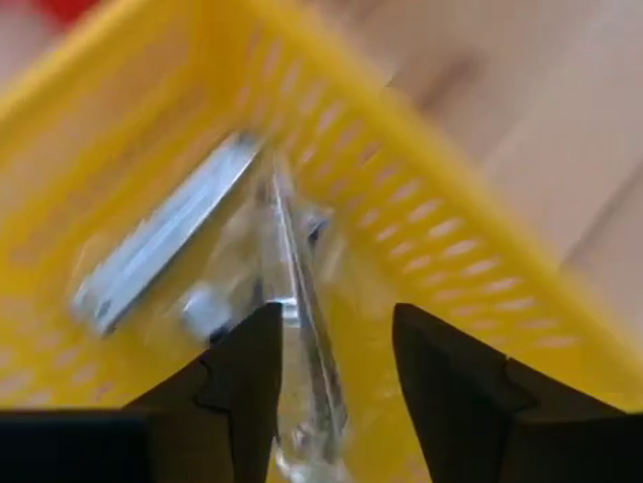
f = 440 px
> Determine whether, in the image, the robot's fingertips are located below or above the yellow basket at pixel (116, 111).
Below
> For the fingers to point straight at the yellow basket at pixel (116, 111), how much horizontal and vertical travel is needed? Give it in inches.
2.4 inches to the left; 2.0 inches up
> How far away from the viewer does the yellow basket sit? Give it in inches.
Around 4.8 inches
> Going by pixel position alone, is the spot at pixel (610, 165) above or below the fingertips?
Above
